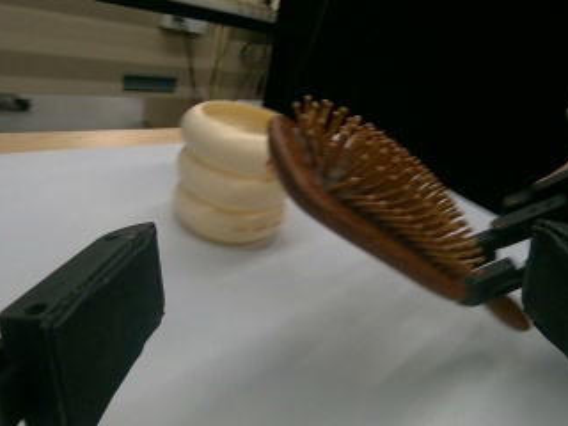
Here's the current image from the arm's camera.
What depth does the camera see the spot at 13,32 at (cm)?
117.6 cm

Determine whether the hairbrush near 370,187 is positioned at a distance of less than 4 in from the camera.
no

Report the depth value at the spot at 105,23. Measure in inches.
51.4 in

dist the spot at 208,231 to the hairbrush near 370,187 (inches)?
7.0 in

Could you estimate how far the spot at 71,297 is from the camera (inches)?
2.5 in

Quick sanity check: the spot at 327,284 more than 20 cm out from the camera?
yes

